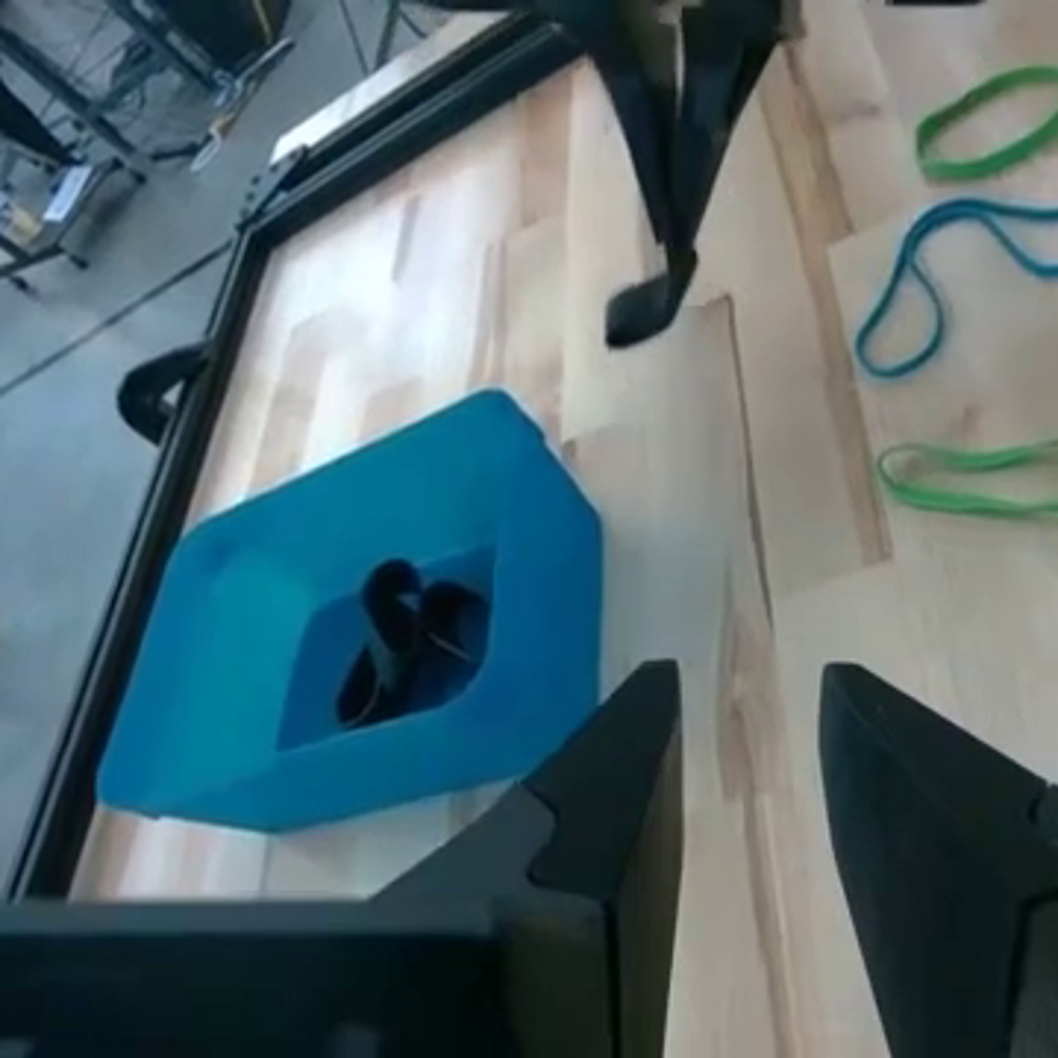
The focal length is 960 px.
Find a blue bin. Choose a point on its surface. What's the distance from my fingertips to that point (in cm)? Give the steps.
Where the fingertips would meet: at (755, 704), depth ≈ 11.0 cm
Blue bin: at (454, 498), depth ≈ 38.4 cm
Ahead = object depth − fingertip depth = 38.4 − 11.0 = 27.4 cm
Right of the fingertips ≈ -9.6 cm
Down from the fingertips ≈ -3.5 cm
Straight-line distance = √(ahead² + right² + down²) = √(27.4² + (-9.6)² + (-3.5)²) = 29.2 cm
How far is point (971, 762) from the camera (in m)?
0.079
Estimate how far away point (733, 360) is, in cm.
38.4
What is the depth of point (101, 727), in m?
0.476
